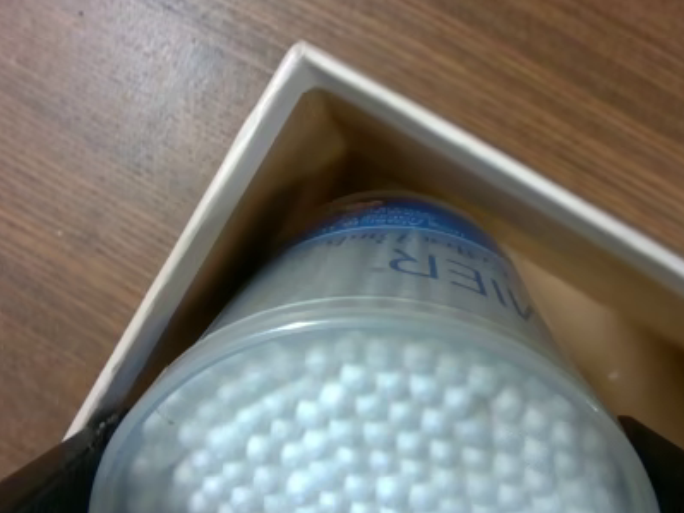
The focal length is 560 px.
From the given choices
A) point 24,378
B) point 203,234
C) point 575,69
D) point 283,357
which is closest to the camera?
point 283,357

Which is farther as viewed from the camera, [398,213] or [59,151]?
[59,151]

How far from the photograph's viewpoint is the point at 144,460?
77 mm

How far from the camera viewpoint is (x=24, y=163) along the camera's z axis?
20.0cm

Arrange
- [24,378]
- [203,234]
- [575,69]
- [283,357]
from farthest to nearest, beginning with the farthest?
[24,378] → [575,69] → [203,234] → [283,357]

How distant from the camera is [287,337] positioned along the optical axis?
7.1cm

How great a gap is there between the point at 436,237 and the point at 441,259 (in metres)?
0.011

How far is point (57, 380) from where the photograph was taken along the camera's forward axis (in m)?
0.202

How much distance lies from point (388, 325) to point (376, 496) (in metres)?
0.024

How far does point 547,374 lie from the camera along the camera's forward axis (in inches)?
2.78

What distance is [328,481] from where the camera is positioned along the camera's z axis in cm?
7.6

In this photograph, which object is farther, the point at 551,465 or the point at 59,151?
the point at 59,151

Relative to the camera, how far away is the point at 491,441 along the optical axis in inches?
2.86

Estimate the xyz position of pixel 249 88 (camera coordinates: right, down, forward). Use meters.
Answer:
(-0.031, -0.058, 0.192)

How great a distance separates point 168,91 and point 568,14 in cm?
14.0

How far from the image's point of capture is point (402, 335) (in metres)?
0.070

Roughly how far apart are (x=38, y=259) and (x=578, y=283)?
0.185 metres

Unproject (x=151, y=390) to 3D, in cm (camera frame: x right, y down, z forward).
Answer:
(-2.5, 1.7, 7.5)

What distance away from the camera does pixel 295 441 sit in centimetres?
7.5

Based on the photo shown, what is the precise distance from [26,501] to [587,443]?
0.223 ft

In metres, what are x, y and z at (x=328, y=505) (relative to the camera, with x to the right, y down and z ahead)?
(-0.002, 0.034, 0.077)

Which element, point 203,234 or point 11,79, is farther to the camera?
point 11,79

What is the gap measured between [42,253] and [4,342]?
0.034 m
